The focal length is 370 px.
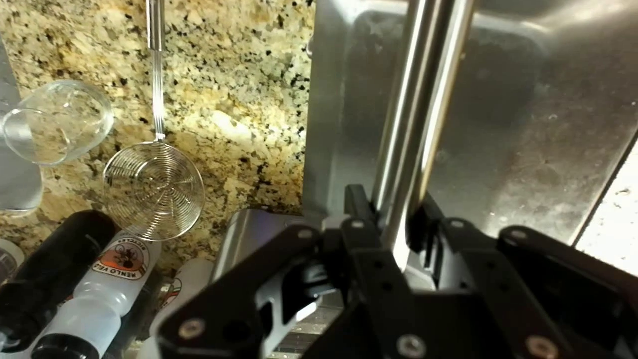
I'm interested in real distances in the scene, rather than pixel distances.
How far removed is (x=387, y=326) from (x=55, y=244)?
57.5 cm

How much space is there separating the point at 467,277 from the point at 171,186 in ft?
1.715

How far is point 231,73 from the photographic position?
0.466 m

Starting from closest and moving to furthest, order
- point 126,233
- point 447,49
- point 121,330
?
1. point 447,49
2. point 121,330
3. point 126,233

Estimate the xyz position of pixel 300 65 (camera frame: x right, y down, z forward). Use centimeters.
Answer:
(-2.6, -14.6, 46.1)

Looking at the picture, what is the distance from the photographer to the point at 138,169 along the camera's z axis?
53.3cm

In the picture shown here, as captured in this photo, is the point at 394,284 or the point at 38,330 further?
the point at 38,330

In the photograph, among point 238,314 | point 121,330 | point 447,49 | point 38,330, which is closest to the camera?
point 238,314

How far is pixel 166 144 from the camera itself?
514 millimetres

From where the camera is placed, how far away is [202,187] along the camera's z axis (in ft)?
1.800

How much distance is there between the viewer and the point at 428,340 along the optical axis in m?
0.072

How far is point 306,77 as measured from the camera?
469mm

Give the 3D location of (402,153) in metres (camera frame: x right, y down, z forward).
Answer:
(0.031, -0.010, 0.136)

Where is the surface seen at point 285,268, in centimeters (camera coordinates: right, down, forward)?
(-1.0, 2.5, 10.4)

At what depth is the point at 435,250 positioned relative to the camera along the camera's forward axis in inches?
5.37

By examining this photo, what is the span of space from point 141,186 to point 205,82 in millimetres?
198

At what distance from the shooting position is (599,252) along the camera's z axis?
2.046 feet

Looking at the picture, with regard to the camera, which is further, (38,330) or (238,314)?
(38,330)

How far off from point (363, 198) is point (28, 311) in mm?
471

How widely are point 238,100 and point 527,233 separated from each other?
0.423 m

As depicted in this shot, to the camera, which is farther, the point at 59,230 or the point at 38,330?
the point at 59,230

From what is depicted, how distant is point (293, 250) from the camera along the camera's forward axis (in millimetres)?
112

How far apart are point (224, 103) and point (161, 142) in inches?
4.30
